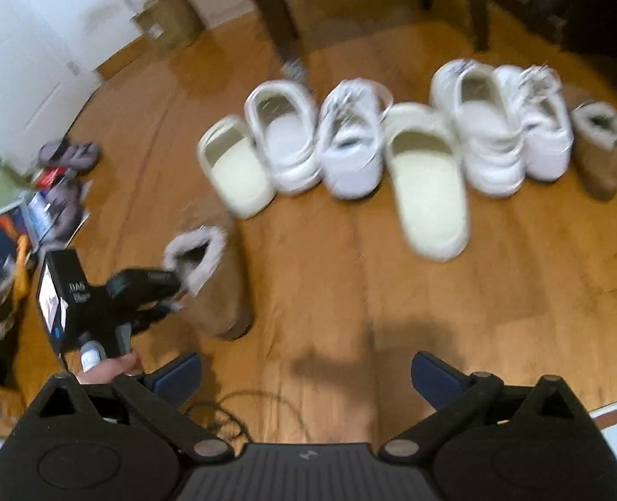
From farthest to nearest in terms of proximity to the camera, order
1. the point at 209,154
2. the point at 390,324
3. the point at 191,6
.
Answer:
the point at 191,6
the point at 209,154
the point at 390,324

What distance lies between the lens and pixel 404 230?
0.381 metres

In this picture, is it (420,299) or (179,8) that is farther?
(179,8)

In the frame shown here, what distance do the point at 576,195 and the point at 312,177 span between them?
39.1cm

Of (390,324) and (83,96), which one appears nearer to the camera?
(390,324)

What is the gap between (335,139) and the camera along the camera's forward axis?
1.409ft

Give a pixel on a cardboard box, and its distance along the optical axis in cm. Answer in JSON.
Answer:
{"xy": [170, 20], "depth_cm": 105.3}

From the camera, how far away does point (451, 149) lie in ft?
1.218

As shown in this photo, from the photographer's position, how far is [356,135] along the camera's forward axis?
410 mm

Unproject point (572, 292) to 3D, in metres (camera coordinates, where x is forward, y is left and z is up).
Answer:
(0.283, -0.311, -0.042)

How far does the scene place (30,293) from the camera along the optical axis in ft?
2.258

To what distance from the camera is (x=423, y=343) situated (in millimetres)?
324

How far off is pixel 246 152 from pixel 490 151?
0.393m

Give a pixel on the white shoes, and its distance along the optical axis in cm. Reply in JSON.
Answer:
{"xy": [392, 141], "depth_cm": 39.1}

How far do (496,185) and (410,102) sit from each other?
0.825 feet

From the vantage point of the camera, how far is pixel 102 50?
1.359m

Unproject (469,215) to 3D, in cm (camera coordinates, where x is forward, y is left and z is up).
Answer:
(37.7, -20.6, 4.8)

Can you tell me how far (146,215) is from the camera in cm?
61.3

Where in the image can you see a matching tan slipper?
(601,150)

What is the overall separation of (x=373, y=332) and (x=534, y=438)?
308 mm

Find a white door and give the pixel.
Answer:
(8, 67)
